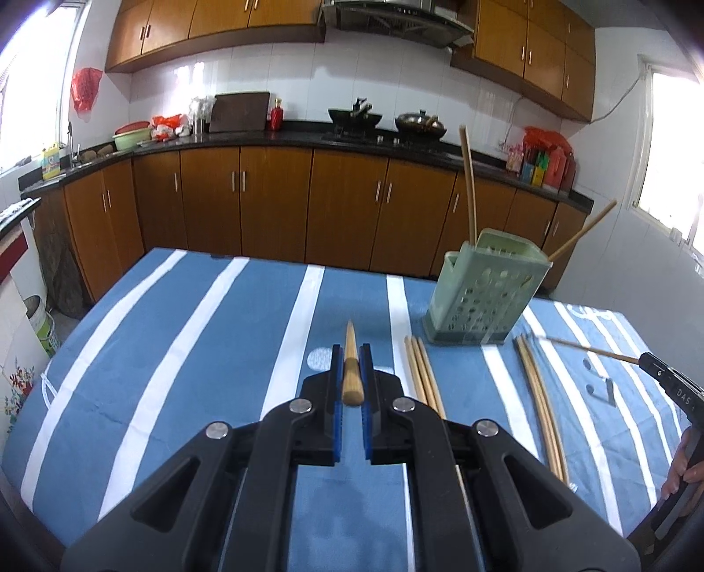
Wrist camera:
<question>From the camera, how far is point (222, 143)?</question>
<answer>1.15 metres, roughly.</answer>
<question>Can you see whether point (304, 155) or point (343, 230) is farther from the camera?</question>
<answer>Point (343, 230) is further away.</answer>
<question>Give me the depth of point (223, 169).</question>
<answer>The depth is 1.23 metres.</answer>
<question>I want to know how far point (254, 235) is from the camera.</question>
<answer>Somewhere near 1.46 metres.</answer>
<question>Estimate the distance from the camera to point (243, 177).</question>
<answer>Its depth is about 1.27 metres.</answer>
<question>Camera-to-point (475, 111) range?</question>
<answer>The depth is 1.53 metres.</answer>
